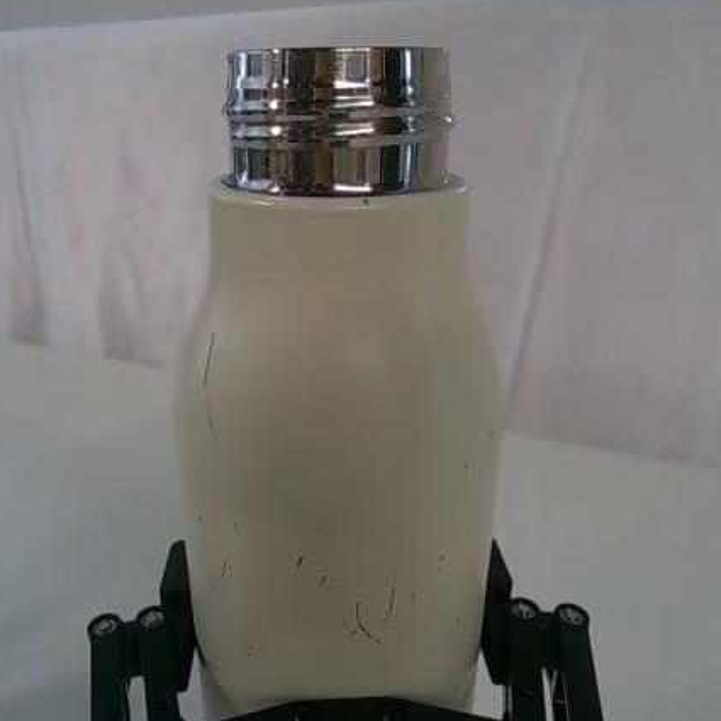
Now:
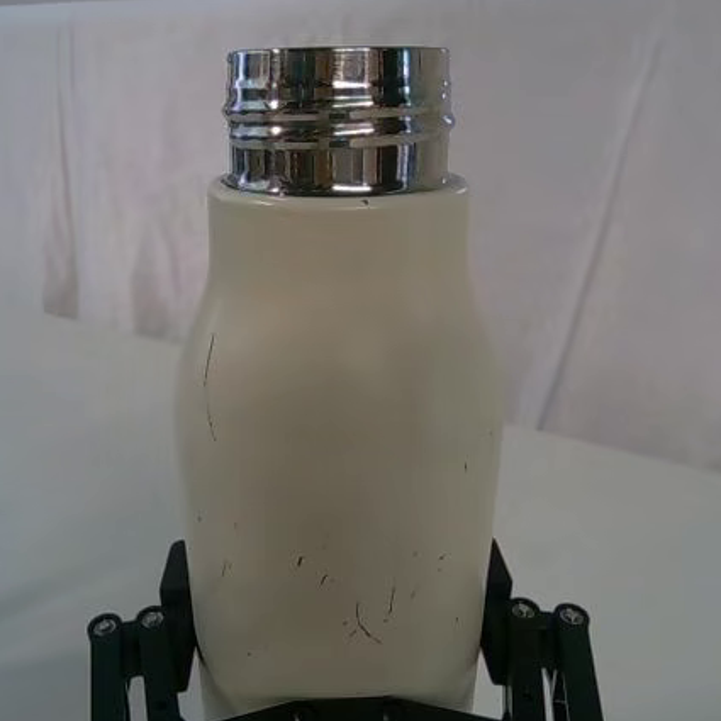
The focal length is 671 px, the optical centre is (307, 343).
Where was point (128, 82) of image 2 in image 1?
[81, 108]
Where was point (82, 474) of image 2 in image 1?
[56, 504]
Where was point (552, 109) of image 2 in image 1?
[494, 119]
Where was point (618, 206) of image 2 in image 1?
[563, 210]
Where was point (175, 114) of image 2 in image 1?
[130, 138]
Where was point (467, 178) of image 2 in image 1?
hidden
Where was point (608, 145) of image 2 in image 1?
[549, 152]
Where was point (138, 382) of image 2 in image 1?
[108, 406]
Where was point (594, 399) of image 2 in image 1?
[553, 396]
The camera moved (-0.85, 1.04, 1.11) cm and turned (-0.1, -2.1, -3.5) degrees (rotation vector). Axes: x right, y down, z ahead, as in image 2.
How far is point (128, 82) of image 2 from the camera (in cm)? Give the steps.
Match in image 1: (81, 108)
Lens distortion: small
With the camera's turn undone = (81, 108) rotated by (0.1, 2.1, 3.5) degrees = (122, 97)
Disparity in y = 97 - 82 = 15 px
Pixels from centre = 97 - 343 = -246 px
Depth = (focal length × move down - pixels from centre × move ahead) / disparity = (671 × 1.04 - (-246) × 1.11) / 15 = (697.84 - (-273.06)) / 15 = 970.9 / 15 = 64.7 cm
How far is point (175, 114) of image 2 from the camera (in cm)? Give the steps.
Match in image 1: (130, 138)
Lens distortion: small
With the camera's turn undone = (130, 138) rotated by (0.1, 2.1, 3.5) degrees = (169, 129)
Disparity in y = 129 - 114 = 15 px
Pixels from centre = 129 - 343 = -214 px
Depth = (focal length × move down - pixels from centre × move ahead) / disparity = (671 × 1.04 - (-214) × 1.11) / 15 = (697.84 - (-237.54)) / 15 = 935.38 / 15 = 62.4 cm
